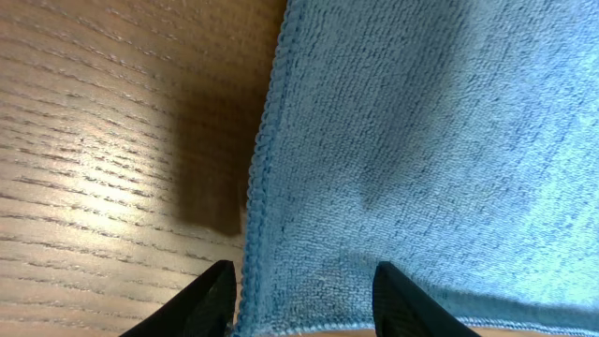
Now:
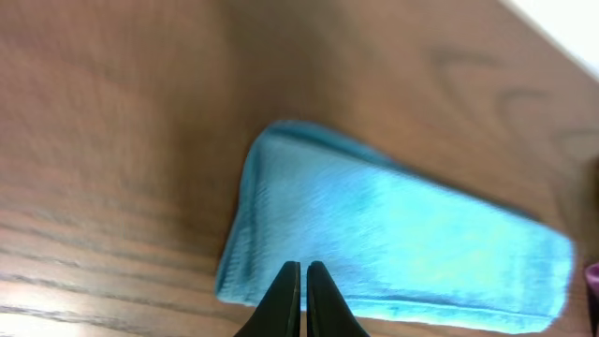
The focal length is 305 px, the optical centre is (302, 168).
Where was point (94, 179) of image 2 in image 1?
out of view
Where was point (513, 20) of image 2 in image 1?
out of view
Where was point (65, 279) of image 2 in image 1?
out of view
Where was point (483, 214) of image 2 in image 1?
out of view
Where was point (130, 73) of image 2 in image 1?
out of view
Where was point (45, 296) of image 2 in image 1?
out of view
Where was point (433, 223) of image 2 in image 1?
out of view
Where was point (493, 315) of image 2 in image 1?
out of view
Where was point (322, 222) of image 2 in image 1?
out of view
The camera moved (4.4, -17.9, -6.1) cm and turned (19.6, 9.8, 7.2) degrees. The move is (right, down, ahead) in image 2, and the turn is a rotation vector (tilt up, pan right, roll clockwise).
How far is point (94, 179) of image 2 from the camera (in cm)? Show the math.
Match in image 1: out of view, so can't triangulate
Depth by eye ≈ 14.9 cm
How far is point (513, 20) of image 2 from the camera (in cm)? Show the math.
Match in image 1: out of view, so can't triangulate
Depth by eye ≈ 31.5 cm
